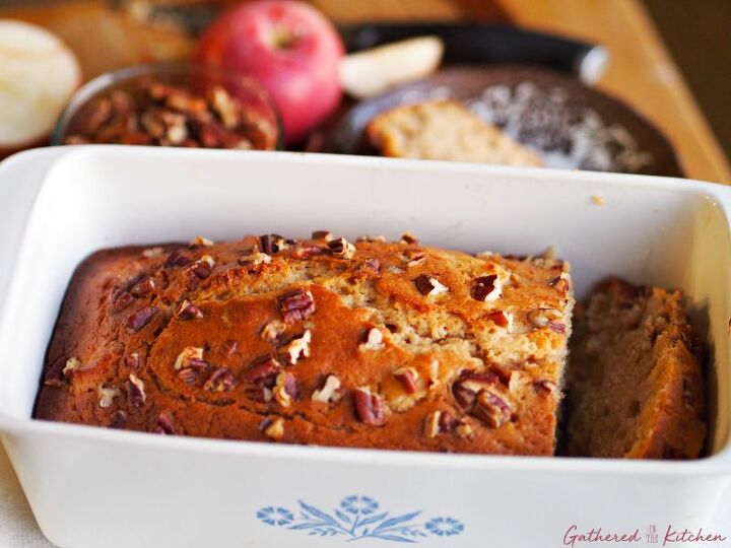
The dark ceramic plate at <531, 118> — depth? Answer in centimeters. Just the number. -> 71.7
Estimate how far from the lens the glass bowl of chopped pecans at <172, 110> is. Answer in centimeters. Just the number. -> 66.0
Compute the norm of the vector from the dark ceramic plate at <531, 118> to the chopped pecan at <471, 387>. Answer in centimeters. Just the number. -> 28.9
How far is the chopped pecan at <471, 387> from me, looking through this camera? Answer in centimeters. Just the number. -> 45.9
